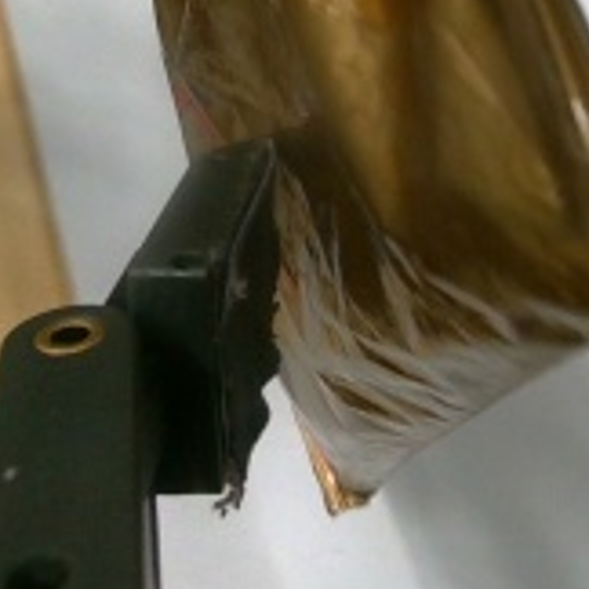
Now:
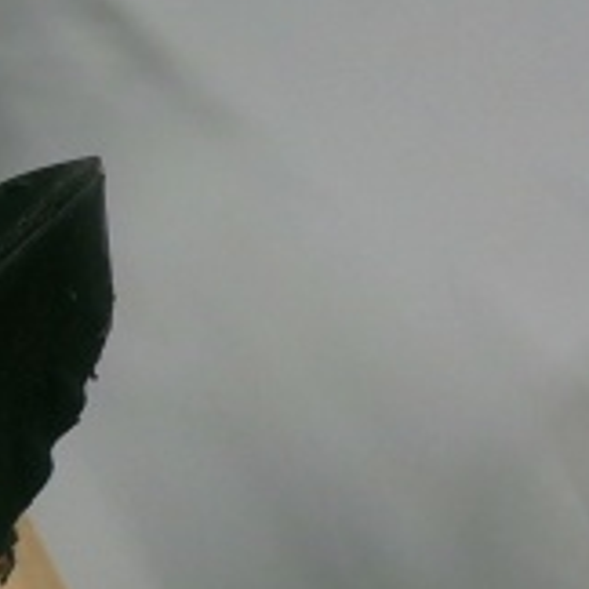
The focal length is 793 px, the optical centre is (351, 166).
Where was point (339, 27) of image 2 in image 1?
hidden
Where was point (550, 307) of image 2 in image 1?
out of view
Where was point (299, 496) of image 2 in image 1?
out of view
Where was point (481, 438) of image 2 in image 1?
out of view
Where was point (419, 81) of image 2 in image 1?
out of view
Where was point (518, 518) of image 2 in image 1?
out of view
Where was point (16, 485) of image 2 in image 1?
on the gripper
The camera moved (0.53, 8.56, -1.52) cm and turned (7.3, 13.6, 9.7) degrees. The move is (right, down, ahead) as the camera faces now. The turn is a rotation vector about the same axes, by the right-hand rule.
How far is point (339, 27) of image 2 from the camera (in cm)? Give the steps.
In image 1: hidden, so can't triangulate
Depth: about 38.0 cm
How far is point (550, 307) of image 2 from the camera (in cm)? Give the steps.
In image 1: out of view, so can't triangulate
Depth: about 26.8 cm
